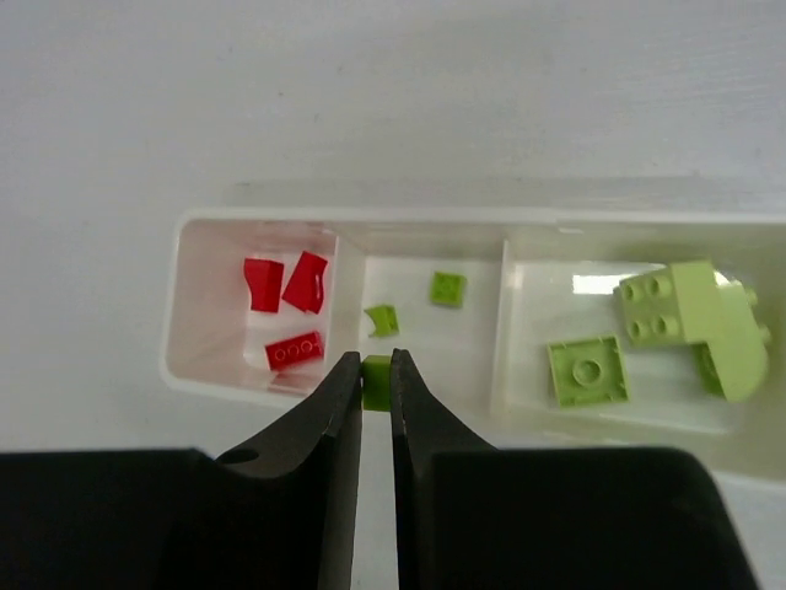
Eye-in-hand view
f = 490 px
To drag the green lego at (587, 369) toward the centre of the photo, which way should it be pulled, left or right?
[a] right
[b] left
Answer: [b]
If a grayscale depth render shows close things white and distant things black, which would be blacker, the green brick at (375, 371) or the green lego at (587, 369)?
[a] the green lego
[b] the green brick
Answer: [a]
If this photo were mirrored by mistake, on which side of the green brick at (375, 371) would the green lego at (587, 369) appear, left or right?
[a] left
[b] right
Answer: [a]
